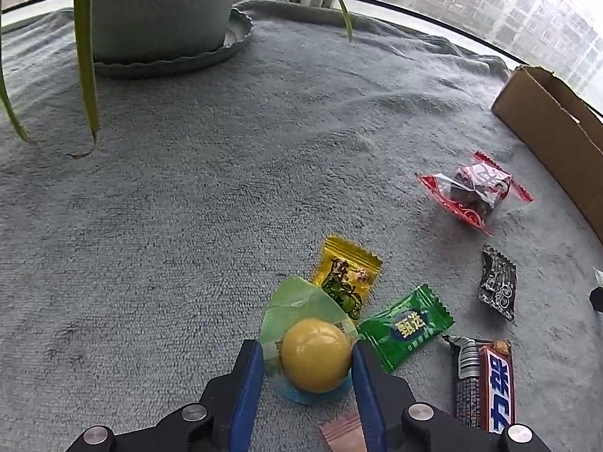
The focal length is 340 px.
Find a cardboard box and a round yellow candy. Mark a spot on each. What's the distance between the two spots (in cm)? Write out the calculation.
Cardboard box: at (583, 156), depth ~ 22.1 cm
Round yellow candy: at (315, 349), depth ~ 11.1 cm
Gap in the image plane ~ 28.7 cm
Depth gap = 22.1 - 11.1 = 11.0 cm
Straight-line distance = sqrt(gap in the image plane**2 + depth gap**2) = sqrt(28.7**2 + 11.0**2) = 30.7 cm
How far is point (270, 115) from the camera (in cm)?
19.4
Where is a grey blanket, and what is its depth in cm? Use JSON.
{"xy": [56, 295], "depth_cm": 11.3}
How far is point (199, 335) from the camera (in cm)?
12.3
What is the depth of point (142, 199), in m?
0.145
